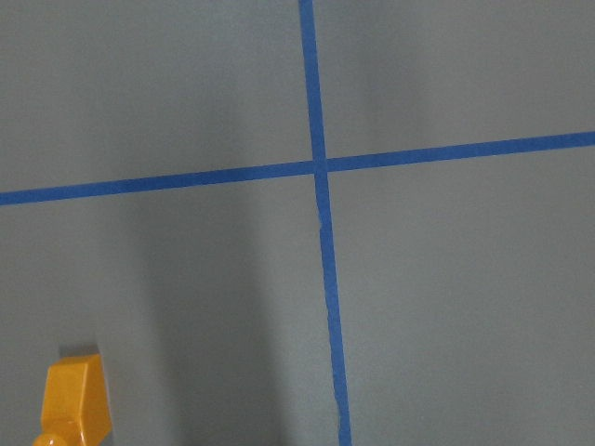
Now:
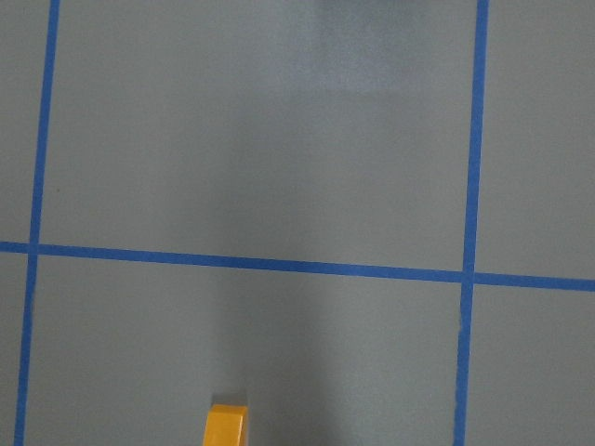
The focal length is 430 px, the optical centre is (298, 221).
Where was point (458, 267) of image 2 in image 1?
[309, 156]
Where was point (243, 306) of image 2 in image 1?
[72, 243]
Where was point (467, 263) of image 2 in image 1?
[316, 150]
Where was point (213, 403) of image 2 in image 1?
[61, 357]
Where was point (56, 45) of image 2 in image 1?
out of view
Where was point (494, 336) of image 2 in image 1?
[359, 229]
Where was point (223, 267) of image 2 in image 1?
[41, 201]
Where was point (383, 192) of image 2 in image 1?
[208, 81]
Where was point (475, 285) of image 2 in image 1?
[329, 174]
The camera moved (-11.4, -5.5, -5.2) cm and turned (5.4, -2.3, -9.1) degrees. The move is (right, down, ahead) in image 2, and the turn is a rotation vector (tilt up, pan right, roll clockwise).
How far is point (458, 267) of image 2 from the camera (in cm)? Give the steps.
Match in image 1: (309, 156)
Lens distortion: small
Corrected for the turn = (309, 156) rotated by (-5.4, 2.3, 9.1) degrees = (333, 201)
Parallax in x = 333 - 458 = -125 px
Pixels from centre = 333 - 298 = 35 px
Depth = (focal length * move right - pixels from centre * move ahead) / parallax = (430 * (-11.4) - 35 * (-5.2)) / (-125) = (-4902 - (-182)) / (-125) = -4720 / (-125) = 37.8 cm
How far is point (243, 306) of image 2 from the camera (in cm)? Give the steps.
Match in image 1: (72, 243)
Lens distortion: small
Corrected for the turn = (72, 243) rotated by (-5.4, 2.3, 9.1) degrees = (89, 249)
Parallax in x = 89 - 243 = -154 px
Pixels from centre = 89 - 298 = -209 px
Depth = (focal length * move right - pixels from centre * move ahead) / parallax = (430 * (-11.4) - (-209) * (-5.2)) / (-154) = (-4902 - 1086.8) / (-154) = -5988.8 / (-154) = 38.9 cm
